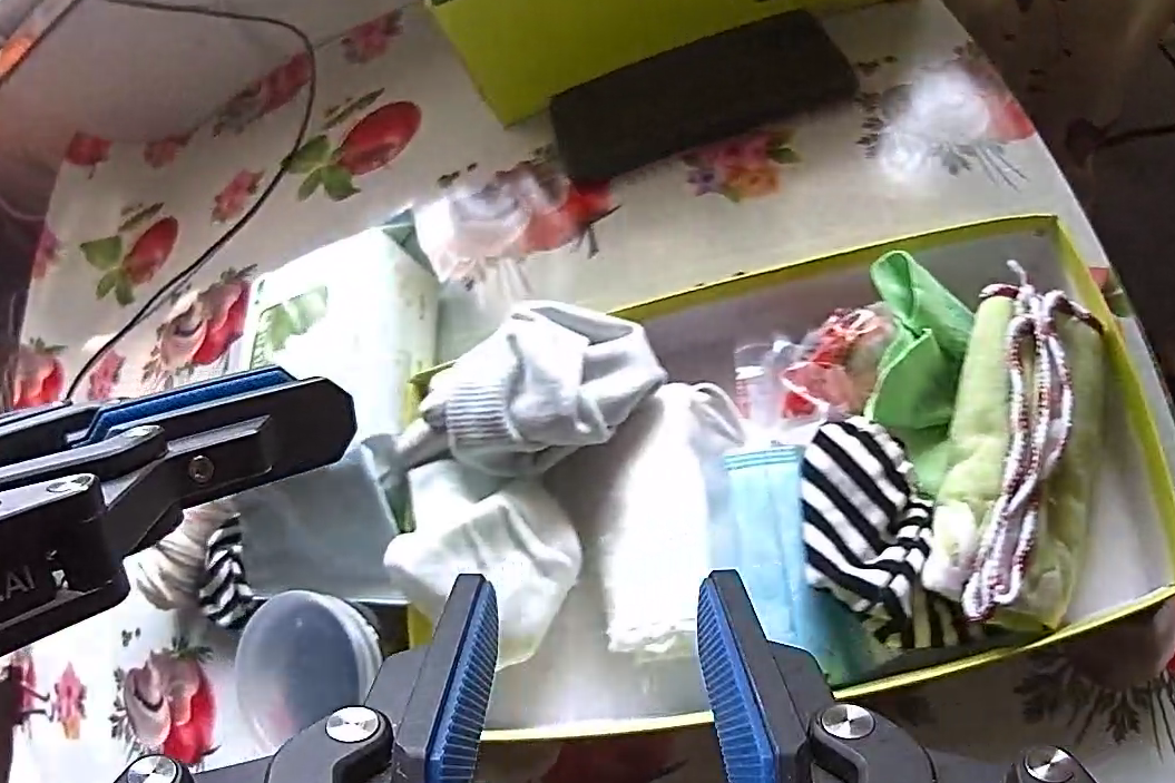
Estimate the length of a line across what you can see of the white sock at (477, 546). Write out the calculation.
True size ≈ 6.8 cm
Edges: (412, 501), (560, 603)
Apparent size = √((560 − 412)² + (603 − 501)²) = 180 px
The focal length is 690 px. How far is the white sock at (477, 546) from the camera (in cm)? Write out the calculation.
Depth = focal length × true size / apparent size = 690 × 6.8 / 180 = 26.1 cm
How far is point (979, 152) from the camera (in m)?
0.277
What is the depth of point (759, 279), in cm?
25.5
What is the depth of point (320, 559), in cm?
27.4
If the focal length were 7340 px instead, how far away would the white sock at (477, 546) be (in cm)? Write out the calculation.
Depth = focal length × true size / apparent size = 7340 × 6.8 / 180 = 277.3 cm
